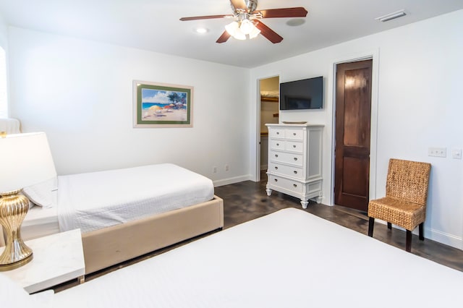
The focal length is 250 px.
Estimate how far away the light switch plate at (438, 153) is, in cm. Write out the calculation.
Opposite edges: (428, 152), (446, 152)
Real size ≈ 20.4 cm
Size in the image = 446 - 428 = 18 px
Distance from the camera = focal length × real size / size in the image = 250 × 20.4 / 18 = 283.3 cm
